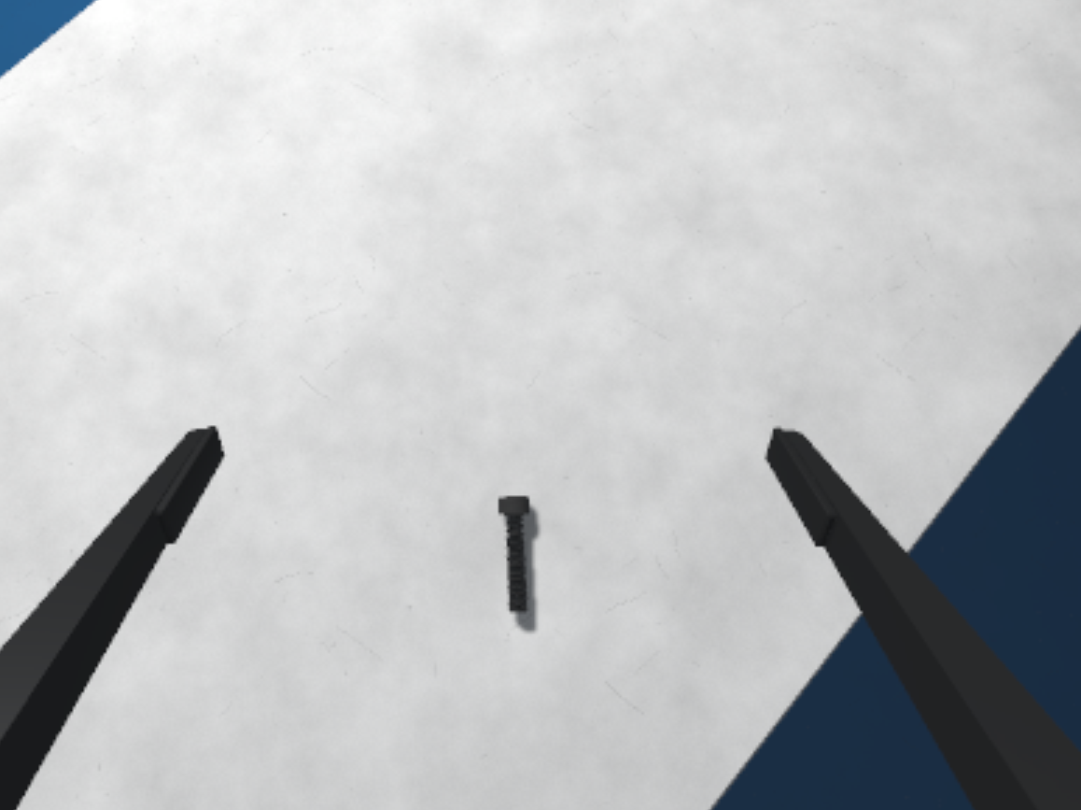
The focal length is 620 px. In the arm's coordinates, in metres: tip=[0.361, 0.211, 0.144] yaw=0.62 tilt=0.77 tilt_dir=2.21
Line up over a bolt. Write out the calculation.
Bolt: pixel (516, 550)
Going straight down, the gripper lands at: (503, 479)
Offset right in the picture ≈ 0.006 m
Offset up in the picture ≈ -0.034 m
Picture right, in the arm's axes = (cos(yaw), sin(yaw)) = (cos(0.62), sin(0.62)) = (0.814, 0.581)
Picture up, in the arm's axes = (-sin(yaw), cos(yaw)) = (-0.581, 0.814)
Move = offset right × picture right + offset up × picture up = 0.006 × (0.814, 0.581) + (-0.034) × (-0.581, 0.814) = (0.025, -0.024) m
Goal = tip + move = (0.361, 0.211) + (0.025, -0.024) = (0.386, 0.187) m
Length of the move = √(0.025² + (-0.024)²) = 0.035 m
Lined up before moving (within 0.02 m)? 0.035 ≥ 0.02, so no
